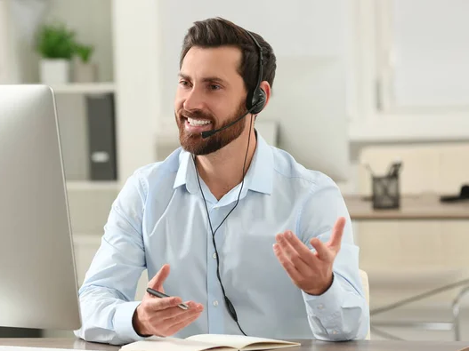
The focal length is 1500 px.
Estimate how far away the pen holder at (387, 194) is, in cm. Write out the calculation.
Edges: (385, 176), (385, 209)
True size ≈ 11.9 cm
Apparent size = 209 − 176 = 33 px
Depth = focal length × true size / apparent size = 1500 × 11.9 / 33 = 540.9 cm
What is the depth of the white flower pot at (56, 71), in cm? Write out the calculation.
Edges: (39, 71), (69, 71)
True size ≈ 15.3 cm
Apparent size = 69 − 39 = 30 px
Depth = focal length × true size / apparent size = 1500 × 15.3 / 30 = 765.0 cm
